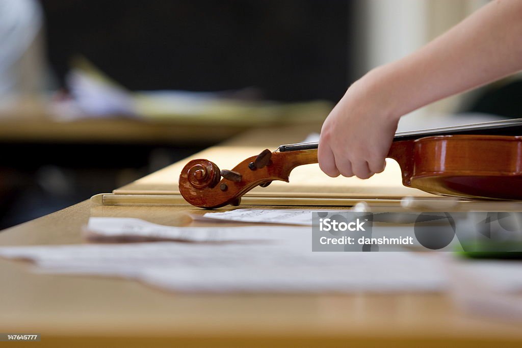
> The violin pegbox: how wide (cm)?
3.7 centimetres
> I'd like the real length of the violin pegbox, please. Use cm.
14.0 centimetres
